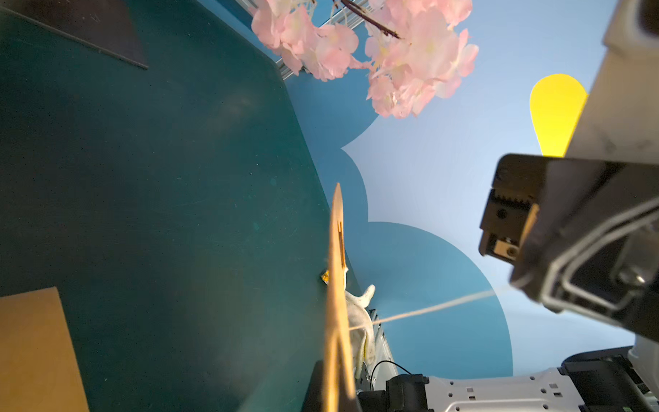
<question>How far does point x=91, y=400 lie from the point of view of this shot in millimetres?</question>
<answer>Around 158 millimetres</answer>
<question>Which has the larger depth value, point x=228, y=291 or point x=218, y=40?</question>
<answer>Point x=218, y=40</answer>
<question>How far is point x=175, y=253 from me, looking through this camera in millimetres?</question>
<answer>Around 249 millimetres</answer>
